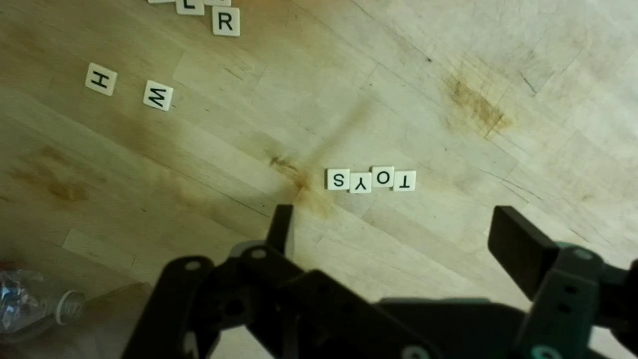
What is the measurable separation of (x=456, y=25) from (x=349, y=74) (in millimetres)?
85

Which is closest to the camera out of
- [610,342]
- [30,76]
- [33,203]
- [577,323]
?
[577,323]

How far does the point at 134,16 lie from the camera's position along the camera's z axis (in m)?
0.26

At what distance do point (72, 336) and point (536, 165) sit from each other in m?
0.45

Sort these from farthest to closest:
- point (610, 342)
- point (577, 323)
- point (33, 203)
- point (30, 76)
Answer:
point (610, 342) → point (33, 203) → point (30, 76) → point (577, 323)

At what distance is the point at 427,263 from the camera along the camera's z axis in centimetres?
34.8

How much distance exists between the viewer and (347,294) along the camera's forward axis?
0.293 feet

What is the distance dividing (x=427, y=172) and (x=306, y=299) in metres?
0.25

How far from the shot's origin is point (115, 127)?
0.939 ft

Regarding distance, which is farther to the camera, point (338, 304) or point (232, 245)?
point (232, 245)

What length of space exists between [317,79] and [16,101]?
0.23 metres

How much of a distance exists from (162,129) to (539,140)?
30.7cm

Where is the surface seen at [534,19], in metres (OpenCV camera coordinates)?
(0.156, -0.118, 0.268)

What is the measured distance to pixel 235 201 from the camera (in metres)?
0.32

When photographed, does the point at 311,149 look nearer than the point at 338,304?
No

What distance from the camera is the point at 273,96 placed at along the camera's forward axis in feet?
0.93

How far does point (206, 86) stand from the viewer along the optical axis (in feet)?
0.91

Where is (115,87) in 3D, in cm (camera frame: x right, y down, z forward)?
(-15.4, -7.0, 27.5)

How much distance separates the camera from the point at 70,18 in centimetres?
25.6

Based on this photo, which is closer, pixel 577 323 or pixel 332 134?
pixel 577 323

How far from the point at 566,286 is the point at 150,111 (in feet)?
0.93

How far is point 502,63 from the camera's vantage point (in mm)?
279

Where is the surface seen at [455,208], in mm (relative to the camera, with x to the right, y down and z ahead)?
(119, 24, 326)
